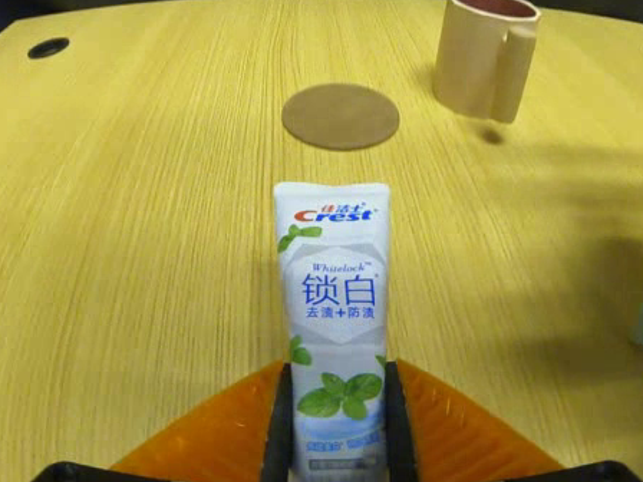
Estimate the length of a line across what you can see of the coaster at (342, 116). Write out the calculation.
True span: about 8.2 cm
Opposite edges: (283, 116), (398, 116)
Span in pixels = 398 - 283 = 115 px
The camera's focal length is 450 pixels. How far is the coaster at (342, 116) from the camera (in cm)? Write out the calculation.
Distance = focal length * true span / span in pixels = 450 * 8.2 / 115 = 32.1 cm
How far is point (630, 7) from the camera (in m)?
0.561
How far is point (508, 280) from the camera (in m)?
0.222
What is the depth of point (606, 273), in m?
0.226
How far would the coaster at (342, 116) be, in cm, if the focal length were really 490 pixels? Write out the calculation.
Distance = focal length * true span / span in pixels = 490 * 8.2 / 115 = 34.9 cm
